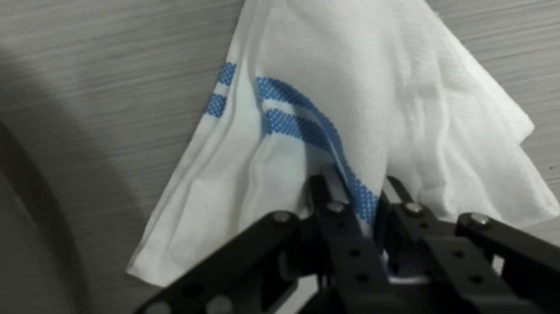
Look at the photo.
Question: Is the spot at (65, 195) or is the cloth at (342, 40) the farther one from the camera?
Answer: the spot at (65, 195)

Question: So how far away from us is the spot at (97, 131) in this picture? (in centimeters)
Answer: 17.2 cm

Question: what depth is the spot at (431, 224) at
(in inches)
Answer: 4.8 in

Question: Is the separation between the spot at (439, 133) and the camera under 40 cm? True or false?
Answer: true

